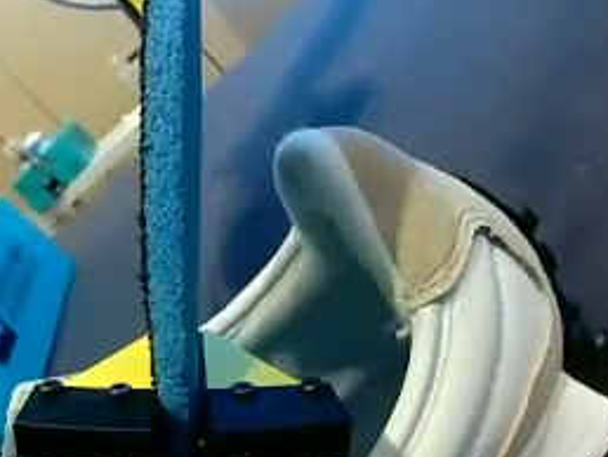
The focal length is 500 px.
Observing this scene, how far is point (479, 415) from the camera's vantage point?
0.087 metres

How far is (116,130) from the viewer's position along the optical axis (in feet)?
6.127

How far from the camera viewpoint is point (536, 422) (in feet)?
0.341

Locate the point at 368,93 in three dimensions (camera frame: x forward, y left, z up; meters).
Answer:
(0.413, -0.058, 0.112)

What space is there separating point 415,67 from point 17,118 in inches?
90.83

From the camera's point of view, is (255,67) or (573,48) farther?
(255,67)

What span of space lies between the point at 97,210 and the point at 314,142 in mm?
774

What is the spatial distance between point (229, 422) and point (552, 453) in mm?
87

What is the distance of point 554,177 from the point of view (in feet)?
0.690

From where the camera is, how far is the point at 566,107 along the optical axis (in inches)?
9.12

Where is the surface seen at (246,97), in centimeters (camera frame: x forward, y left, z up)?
(66.5, 7.7, 17.9)

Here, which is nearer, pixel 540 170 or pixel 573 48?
pixel 540 170

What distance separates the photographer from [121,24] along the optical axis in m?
1.953

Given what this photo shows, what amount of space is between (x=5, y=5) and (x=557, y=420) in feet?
8.011

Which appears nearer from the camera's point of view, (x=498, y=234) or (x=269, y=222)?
(x=498, y=234)

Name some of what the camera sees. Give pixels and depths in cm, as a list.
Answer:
- insole (170,133): 6.8 cm
- shoe (472,323): 8.5 cm

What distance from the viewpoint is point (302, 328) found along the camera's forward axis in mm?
145

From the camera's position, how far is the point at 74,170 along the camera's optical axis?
166.3cm
